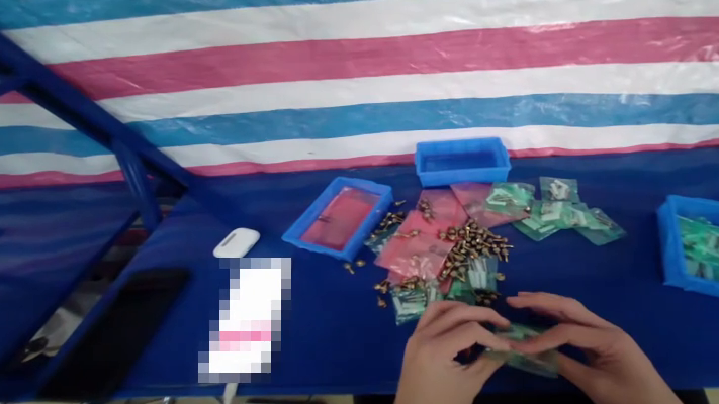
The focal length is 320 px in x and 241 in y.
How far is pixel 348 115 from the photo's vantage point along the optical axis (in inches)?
20.05

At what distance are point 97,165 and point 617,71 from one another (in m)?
0.907

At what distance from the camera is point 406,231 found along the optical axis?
451mm

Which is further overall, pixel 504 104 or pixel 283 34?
pixel 504 104

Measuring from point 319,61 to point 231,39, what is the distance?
0.357 ft

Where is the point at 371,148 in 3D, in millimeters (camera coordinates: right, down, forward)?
(22, -125, 564)

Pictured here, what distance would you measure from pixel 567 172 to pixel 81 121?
0.808 m

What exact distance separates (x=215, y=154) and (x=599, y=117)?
658mm

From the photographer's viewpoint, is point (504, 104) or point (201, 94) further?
point (201, 94)

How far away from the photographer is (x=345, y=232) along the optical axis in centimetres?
48.7

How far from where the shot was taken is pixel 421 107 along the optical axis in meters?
0.476

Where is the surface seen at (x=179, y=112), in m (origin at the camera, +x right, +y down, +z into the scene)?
(-0.273, -0.188, 0.536)

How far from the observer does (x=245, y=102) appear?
20.12 inches

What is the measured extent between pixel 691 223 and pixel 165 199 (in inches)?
36.25

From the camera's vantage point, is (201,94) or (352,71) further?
(201,94)

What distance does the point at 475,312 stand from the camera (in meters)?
0.308

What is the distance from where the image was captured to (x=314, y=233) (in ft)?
1.599

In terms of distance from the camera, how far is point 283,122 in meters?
0.539

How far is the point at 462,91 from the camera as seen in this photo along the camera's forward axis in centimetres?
43.2

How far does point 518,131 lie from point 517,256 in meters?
0.289

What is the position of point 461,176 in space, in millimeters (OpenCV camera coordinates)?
(160, -52, 479)
